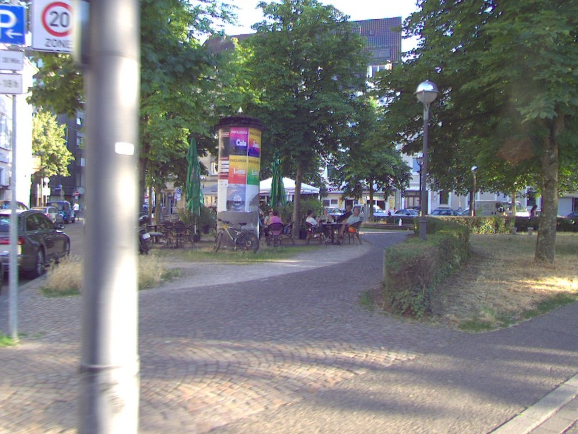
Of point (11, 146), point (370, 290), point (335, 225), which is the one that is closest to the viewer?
point (370, 290)

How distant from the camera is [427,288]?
22.6ft

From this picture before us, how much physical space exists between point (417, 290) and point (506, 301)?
1.86m

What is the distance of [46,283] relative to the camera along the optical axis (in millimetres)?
7959

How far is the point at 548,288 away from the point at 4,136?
126 feet

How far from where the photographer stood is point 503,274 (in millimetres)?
10502

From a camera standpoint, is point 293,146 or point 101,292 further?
point 293,146

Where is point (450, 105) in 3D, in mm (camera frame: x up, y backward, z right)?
(3021, -14781, 4516)

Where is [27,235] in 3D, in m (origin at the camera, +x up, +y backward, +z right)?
(-0.36, -9.71, -5.30)

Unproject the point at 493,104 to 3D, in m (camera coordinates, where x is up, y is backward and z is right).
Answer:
(2.82, -13.69, 5.26)

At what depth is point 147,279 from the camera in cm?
852

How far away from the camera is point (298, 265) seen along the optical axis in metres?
11.6

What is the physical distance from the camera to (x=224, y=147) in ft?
50.7

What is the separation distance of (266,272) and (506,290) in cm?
437

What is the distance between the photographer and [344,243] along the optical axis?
17.5 meters

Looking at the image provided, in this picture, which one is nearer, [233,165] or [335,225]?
[233,165]

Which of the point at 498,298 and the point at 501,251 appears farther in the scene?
the point at 501,251

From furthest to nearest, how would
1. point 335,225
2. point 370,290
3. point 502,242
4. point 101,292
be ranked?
1. point 335,225
2. point 502,242
3. point 370,290
4. point 101,292

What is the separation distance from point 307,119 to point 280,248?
5671 millimetres

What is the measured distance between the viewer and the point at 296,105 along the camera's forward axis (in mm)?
18432

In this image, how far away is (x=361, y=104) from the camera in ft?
68.3

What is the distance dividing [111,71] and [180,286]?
19.6 feet

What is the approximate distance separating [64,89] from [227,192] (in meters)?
6.93
